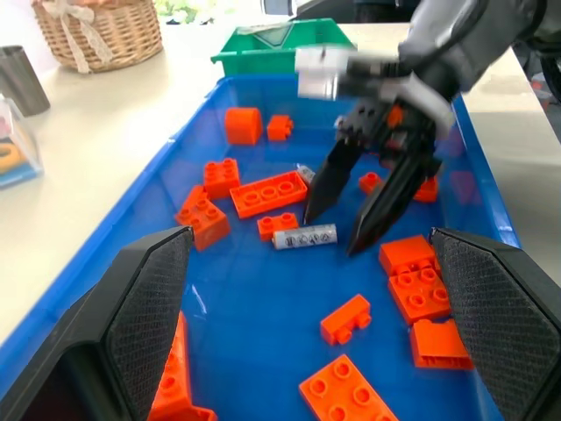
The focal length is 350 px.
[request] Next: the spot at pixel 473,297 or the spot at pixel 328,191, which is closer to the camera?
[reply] the spot at pixel 473,297
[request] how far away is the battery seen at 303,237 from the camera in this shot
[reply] 24.6 cm
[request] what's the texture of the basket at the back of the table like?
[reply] it has a woven, wicker-like texture.
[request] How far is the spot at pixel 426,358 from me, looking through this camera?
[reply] 18.0 cm
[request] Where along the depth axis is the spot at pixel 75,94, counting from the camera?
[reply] 52.8 cm
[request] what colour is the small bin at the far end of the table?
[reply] green
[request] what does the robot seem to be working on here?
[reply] it looks like it's picking or sorting small items out of a tray.
